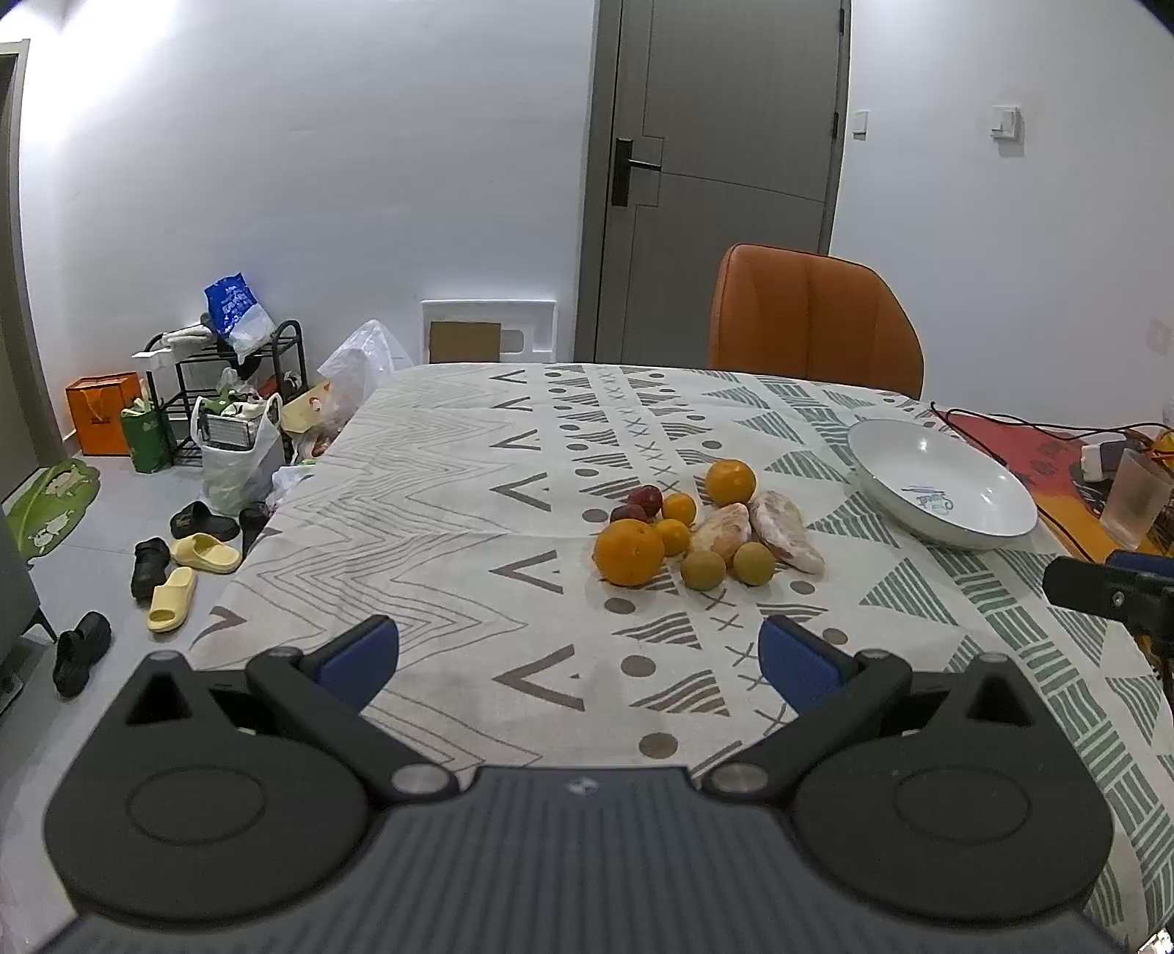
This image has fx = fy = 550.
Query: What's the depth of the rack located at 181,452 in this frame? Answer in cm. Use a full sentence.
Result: Relative to the camera, the rack located at 181,452 sits at a depth of 173.9cm.
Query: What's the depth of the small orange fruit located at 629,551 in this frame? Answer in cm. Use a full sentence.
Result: Relative to the camera, the small orange fruit located at 629,551 sits at a depth of 31.3cm.
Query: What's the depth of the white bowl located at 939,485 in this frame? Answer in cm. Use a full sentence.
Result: Relative to the camera, the white bowl located at 939,485 sits at a depth of 45.2cm.
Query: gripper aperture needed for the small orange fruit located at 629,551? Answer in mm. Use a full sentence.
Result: To grasp the small orange fruit located at 629,551, the gripper must open about 41mm.
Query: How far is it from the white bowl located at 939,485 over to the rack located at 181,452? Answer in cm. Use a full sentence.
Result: Between the white bowl located at 939,485 and the rack located at 181,452, the distance is 233.0cm.
